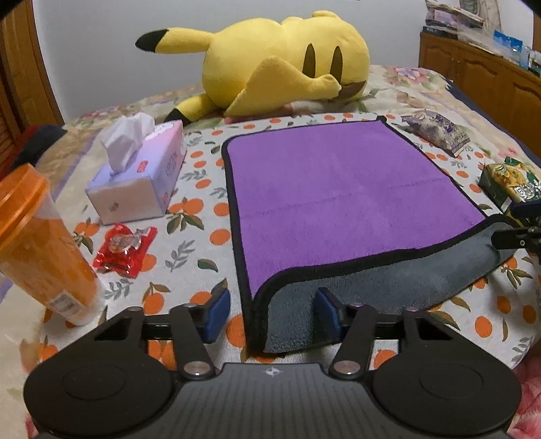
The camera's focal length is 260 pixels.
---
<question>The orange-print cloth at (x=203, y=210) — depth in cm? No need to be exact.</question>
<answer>27</answer>
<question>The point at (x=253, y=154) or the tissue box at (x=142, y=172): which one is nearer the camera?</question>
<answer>tissue box at (x=142, y=172)</answer>
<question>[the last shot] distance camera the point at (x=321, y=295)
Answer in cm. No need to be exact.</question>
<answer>13</answer>
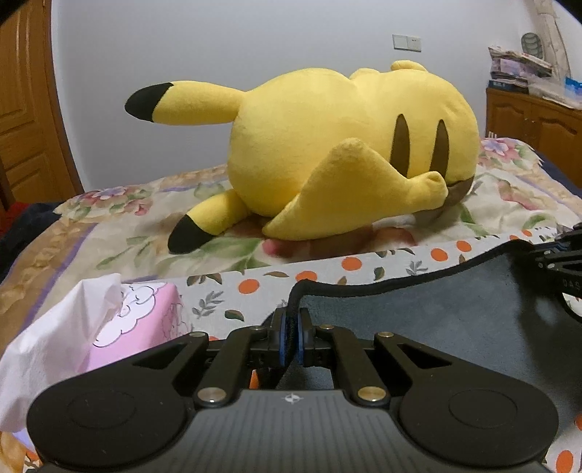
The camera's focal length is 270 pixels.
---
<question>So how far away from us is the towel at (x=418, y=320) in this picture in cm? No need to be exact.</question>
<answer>19</answer>
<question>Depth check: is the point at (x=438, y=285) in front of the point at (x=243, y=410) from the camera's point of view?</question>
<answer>no</answer>
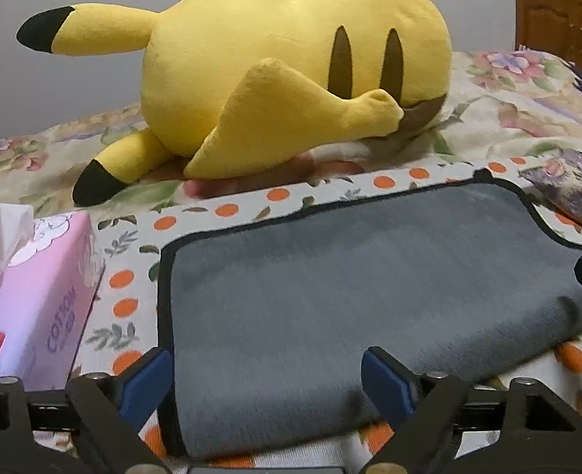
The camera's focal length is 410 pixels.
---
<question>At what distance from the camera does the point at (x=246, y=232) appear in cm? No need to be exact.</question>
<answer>31</answer>
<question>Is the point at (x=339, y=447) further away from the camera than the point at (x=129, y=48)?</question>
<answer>no</answer>
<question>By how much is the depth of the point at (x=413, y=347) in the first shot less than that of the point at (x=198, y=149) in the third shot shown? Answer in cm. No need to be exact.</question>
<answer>37</answer>
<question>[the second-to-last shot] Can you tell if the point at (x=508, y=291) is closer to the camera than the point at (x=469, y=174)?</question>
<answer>yes</answer>
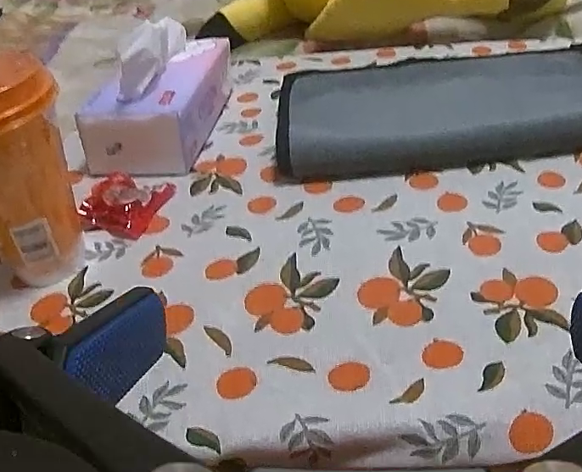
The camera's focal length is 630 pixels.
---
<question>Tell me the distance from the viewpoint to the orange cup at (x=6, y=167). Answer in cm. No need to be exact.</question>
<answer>34</answer>
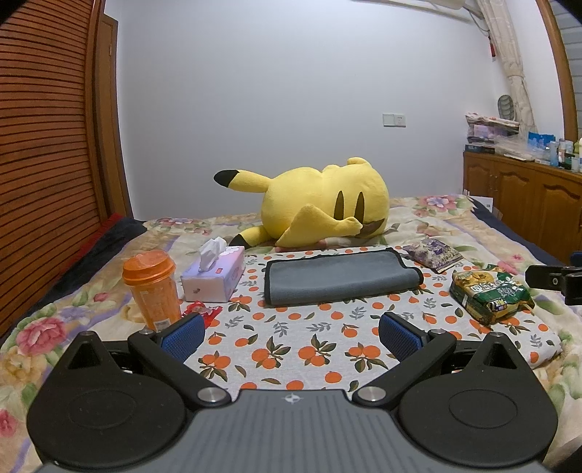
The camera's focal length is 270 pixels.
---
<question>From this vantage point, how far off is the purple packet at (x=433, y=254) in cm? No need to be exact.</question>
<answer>55</answer>
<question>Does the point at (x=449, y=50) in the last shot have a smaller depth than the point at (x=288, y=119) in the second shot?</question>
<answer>no</answer>
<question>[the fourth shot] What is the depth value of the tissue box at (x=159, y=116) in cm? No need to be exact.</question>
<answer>46</answer>
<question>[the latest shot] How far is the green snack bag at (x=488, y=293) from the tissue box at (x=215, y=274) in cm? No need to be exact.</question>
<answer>48</answer>
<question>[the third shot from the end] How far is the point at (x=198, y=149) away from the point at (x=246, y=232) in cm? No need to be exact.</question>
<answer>17</answer>
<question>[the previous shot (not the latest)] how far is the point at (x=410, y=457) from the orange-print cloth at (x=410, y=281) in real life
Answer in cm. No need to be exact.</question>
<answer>12</answer>
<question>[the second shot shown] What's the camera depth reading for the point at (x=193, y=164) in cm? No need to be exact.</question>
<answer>132</answer>
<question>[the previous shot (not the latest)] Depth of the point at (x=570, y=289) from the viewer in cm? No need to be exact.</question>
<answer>33</answer>
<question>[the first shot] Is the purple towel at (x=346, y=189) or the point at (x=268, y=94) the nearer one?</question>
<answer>purple towel at (x=346, y=189)</answer>
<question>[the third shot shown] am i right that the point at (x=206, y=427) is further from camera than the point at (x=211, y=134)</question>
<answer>no</answer>
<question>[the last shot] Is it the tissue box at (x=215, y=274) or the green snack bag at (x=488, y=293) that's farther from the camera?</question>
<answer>tissue box</answer>
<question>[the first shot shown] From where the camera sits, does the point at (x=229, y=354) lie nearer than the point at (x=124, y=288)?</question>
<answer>yes</answer>
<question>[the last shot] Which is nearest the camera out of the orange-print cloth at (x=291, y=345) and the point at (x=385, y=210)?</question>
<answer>orange-print cloth at (x=291, y=345)</answer>
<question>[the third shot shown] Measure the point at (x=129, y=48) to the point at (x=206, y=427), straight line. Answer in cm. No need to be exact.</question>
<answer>40</answer>
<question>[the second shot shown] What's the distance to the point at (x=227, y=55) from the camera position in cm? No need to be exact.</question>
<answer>102</answer>
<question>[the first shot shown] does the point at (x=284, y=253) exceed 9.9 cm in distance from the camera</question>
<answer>yes</answer>
